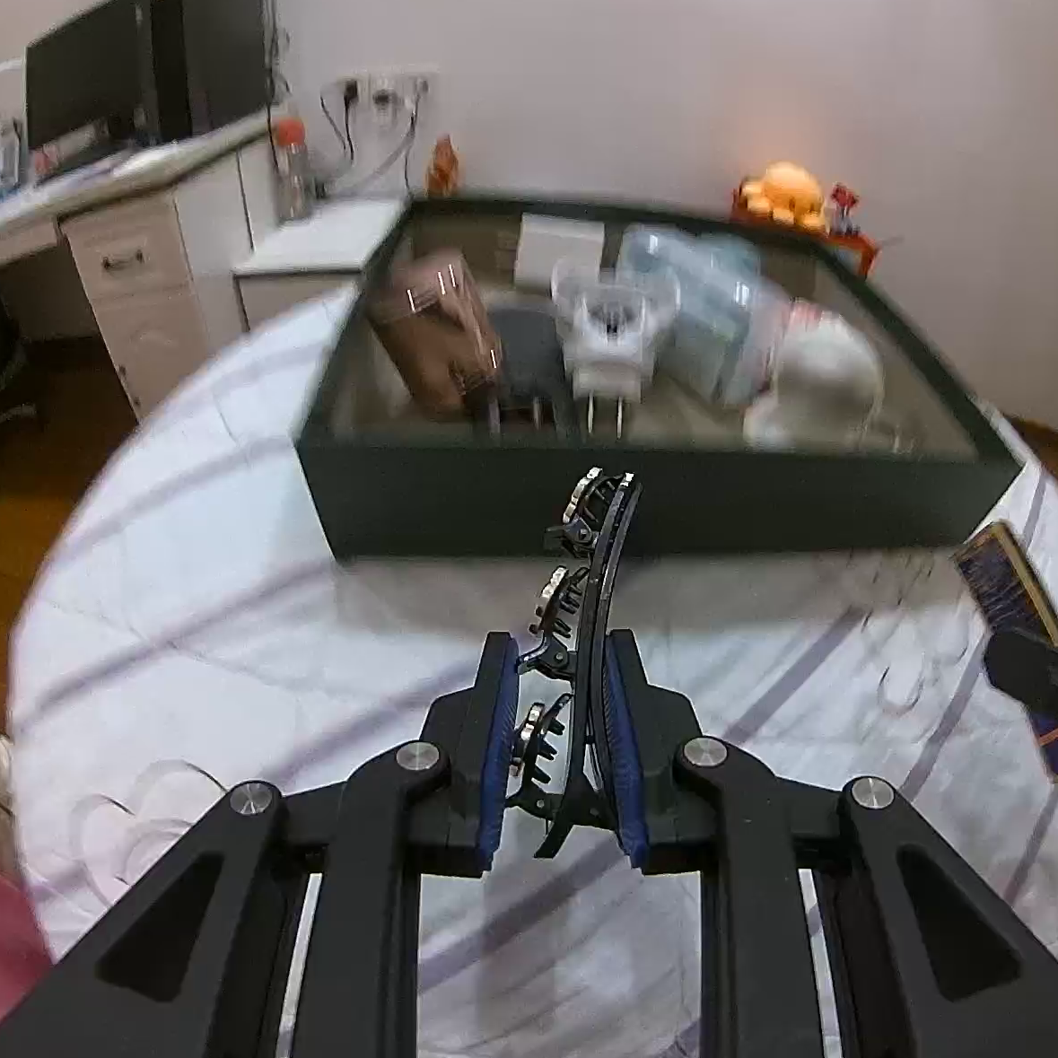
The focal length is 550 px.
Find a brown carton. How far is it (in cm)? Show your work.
Pixel: (434, 329)
Edge pixels: (391, 360), (487, 312)
Size in pixels = √((487 - 391)² + (360 - 312)²) = 107 px
True size ≈ 4.3 cm
Depth = focal length · true size / size in pixels = 550 · 4.3 / 107 = 22.1 cm
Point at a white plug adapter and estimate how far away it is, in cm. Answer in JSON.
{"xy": [611, 339], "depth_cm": 22.5}
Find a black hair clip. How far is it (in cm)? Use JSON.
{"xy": [584, 598], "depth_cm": 12.0}
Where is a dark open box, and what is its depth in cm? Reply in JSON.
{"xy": [477, 488], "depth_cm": 16.0}
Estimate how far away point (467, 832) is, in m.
0.07
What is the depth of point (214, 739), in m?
0.13
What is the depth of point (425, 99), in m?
1.00
